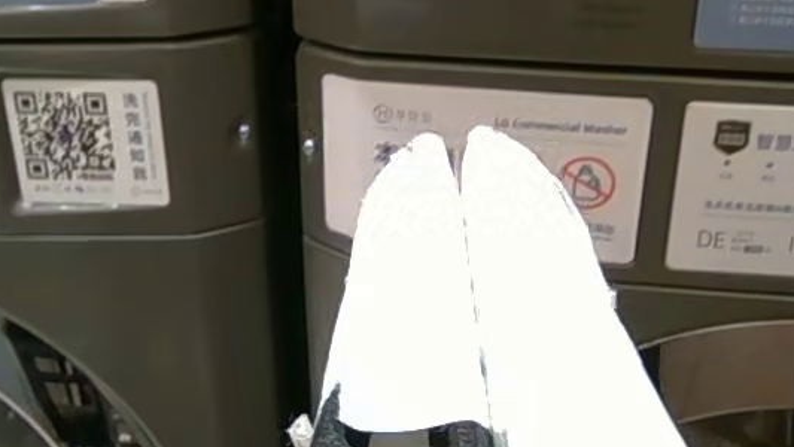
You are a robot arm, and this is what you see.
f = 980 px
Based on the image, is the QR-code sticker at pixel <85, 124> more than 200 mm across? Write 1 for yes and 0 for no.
0
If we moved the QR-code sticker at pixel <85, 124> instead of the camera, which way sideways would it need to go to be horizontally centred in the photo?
right
